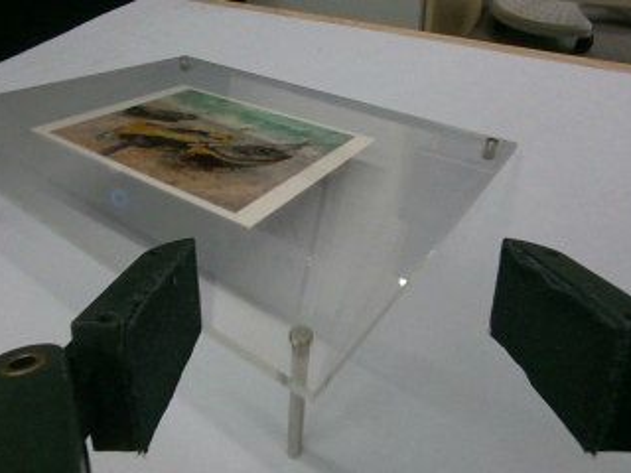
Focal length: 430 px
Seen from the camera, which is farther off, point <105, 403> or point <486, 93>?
Point <486, 93>.
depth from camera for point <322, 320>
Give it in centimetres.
Approx. 21.1 centimetres.
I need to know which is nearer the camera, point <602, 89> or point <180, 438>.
Point <180, 438>.
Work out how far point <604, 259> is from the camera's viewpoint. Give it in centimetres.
Approx. 22.9 centimetres.
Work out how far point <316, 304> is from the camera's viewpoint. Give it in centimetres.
Approx. 21.8 centimetres.
